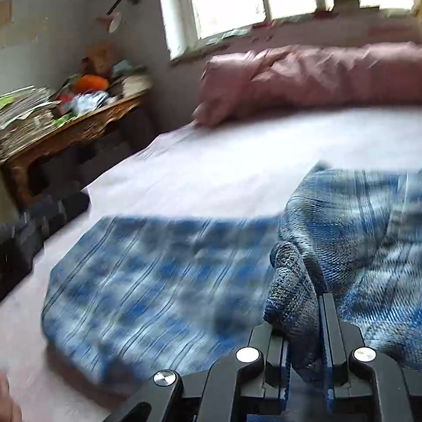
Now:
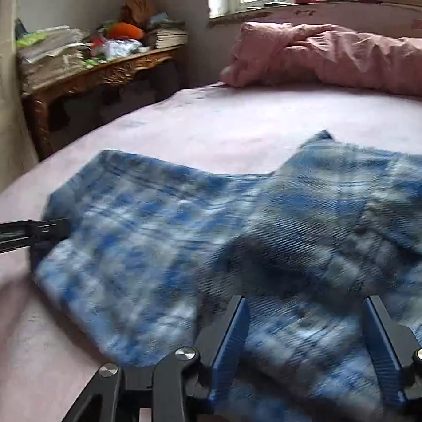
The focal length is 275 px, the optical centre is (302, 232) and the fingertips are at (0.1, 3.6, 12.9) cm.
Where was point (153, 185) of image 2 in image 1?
[162, 244]
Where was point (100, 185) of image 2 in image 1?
[107, 252]
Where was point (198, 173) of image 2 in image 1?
[204, 224]
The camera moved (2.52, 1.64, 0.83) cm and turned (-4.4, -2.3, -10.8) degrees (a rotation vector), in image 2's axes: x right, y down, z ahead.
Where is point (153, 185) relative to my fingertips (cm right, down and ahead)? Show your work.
In image 1: (162, 244)
Lens distortion: too large to triangulate
Depth by eye ~ 24.2 cm
Right of the camera ~ -14.9 cm
Down from the camera ~ -4.6 cm
From the fingertips = (right, down, depth) - fingertips = (-14.9, -4.6, 24.2) - (0.1, 3.6, 12.9) = (-15.0, -8.2, 11.3) cm
Between the fingers? no
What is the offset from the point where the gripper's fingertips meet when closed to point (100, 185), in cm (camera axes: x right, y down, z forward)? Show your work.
In image 1: (107, 252)
Lens distortion: too large to triangulate
Depth by eye ~ 24.2 cm
Right of the camera ~ -22.5 cm
Down from the camera ~ -5.2 cm
From the fingertips = (right, down, depth) - fingertips = (-22.5, -5.2, 24.2) - (0.1, 3.6, 12.9) = (-22.6, -8.8, 11.3) cm
Between the fingers? no
